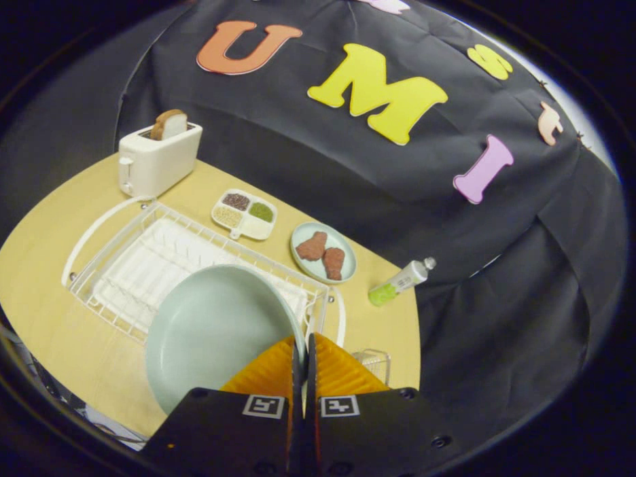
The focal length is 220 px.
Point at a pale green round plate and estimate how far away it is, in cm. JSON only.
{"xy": [314, 267], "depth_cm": 57.2}
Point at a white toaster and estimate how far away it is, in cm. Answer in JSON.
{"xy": [156, 162], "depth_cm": 34.1}
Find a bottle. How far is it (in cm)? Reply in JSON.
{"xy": [410, 277], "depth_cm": 48.4}
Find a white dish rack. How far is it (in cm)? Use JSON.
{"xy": [166, 245], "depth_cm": 39.6}
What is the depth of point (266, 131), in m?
0.601
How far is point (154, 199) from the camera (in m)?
0.430
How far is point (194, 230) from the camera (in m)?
0.463
